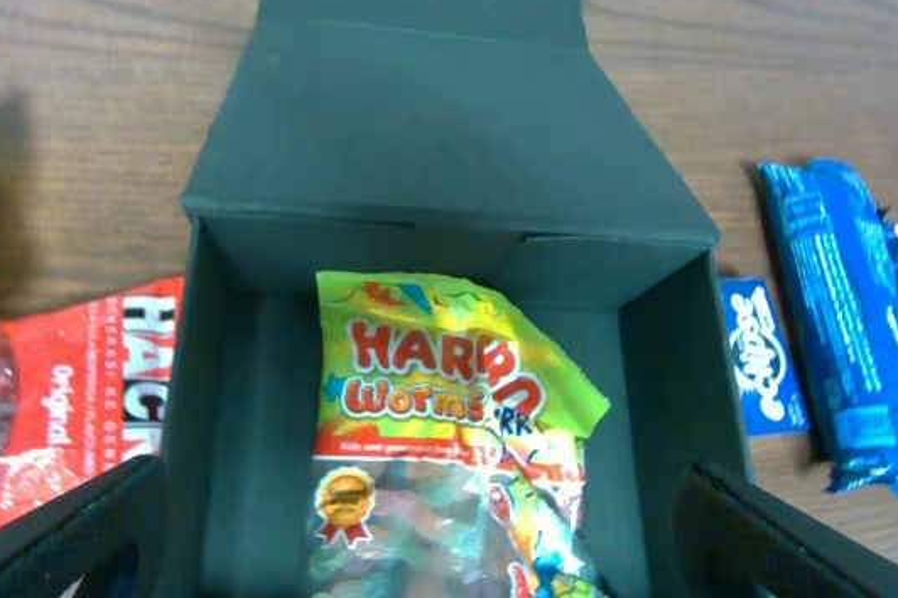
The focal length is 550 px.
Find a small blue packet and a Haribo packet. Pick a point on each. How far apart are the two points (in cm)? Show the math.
Small blue packet: at (863, 375), depth ≈ 25.3 cm
Haribo packet: at (461, 411), depth ≈ 22.6 cm
Gap across the image ≈ 19.0 cm
Depth gap = 25.3 - 22.6 = 2.7 cm
Straight-line distance = √(gap across the image² + depth gap²) = √(19.0² + 2.7²) = 19.2 cm
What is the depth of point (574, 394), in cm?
22.8
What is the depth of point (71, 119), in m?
0.28
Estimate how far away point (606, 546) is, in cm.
24.5
